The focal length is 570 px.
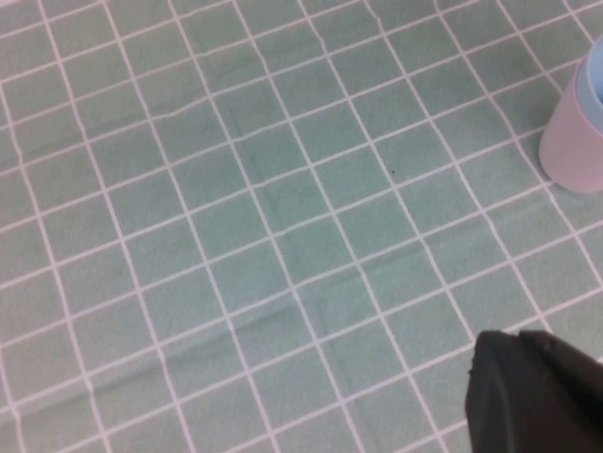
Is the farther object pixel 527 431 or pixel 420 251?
pixel 420 251

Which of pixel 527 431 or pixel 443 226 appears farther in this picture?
pixel 443 226

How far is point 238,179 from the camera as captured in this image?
0.420 meters

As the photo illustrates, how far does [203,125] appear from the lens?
439 millimetres

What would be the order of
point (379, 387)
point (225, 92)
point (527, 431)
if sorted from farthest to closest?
point (225, 92) > point (379, 387) > point (527, 431)

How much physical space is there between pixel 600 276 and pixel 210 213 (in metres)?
0.265

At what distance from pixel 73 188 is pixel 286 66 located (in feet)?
0.615

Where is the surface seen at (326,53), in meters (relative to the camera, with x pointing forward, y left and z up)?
(0.455, -0.025, 0.143)

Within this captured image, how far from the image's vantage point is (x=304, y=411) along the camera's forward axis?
355 millimetres

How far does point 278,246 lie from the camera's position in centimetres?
39.9

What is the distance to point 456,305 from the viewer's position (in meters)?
0.373

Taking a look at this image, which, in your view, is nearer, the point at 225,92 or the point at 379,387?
the point at 379,387

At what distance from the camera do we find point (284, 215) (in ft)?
1.336

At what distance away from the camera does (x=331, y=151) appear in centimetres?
42.3

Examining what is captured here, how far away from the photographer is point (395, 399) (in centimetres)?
35.5

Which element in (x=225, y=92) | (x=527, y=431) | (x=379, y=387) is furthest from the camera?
(x=225, y=92)

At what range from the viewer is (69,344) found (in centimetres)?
37.9

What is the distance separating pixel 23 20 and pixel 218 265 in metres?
0.280

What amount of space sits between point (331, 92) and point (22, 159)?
0.240 m

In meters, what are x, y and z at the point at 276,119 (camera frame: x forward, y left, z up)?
(0.437, 0.014, 0.088)

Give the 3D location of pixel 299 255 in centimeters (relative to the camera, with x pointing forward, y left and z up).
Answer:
(39.6, -0.3, -1.5)

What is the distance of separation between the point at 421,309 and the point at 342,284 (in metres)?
0.054

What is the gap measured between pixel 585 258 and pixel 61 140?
38.4cm
